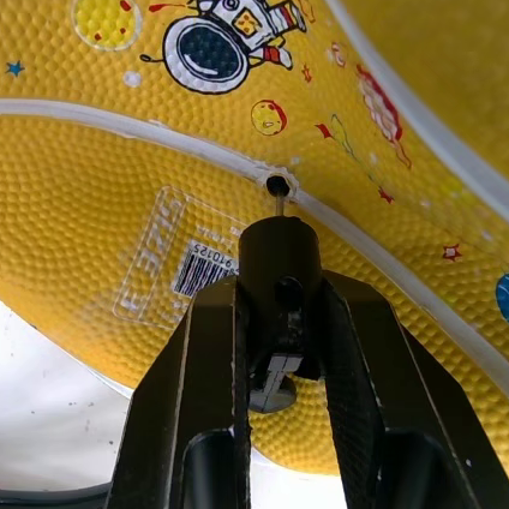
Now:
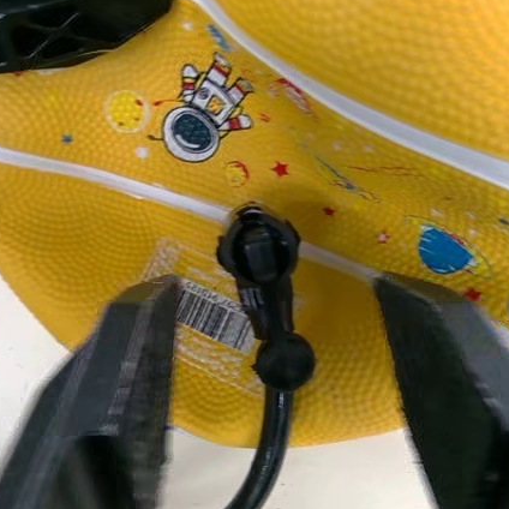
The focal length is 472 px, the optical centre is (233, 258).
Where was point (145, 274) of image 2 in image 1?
[144, 241]
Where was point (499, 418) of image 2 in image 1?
on the gripper
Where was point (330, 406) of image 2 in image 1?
hidden
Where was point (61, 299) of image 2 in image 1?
[35, 280]
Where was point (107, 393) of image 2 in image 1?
on the gripper
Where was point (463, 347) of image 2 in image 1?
on the gripper
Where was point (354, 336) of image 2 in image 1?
hidden
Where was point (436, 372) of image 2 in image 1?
on the gripper
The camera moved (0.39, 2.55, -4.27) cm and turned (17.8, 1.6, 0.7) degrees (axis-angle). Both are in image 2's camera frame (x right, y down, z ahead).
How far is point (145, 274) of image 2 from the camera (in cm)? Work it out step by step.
Same point in image 1: (144, 241)
Lens distortion: small
With the camera's turn undone = (144, 241) rotated by (-17.8, -1.6, -0.7) degrees = (127, 393)
Shift in y = 393 - 274 = 119 px
Pixels from centre = 393 - 258 = 135 px
Depth = (focal length · move down - pixels from centre · move ahead) / shift = (472 · 2.55 - 135 · (-4.27)) / 119 = (1203.6 - (-576.45)) / 119 = 1780.05 / 119 = 15.0 cm
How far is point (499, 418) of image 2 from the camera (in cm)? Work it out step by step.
Same point in image 1: it moves with the camera, so can't triangulate
Estimated depth ≈ 6.0 cm
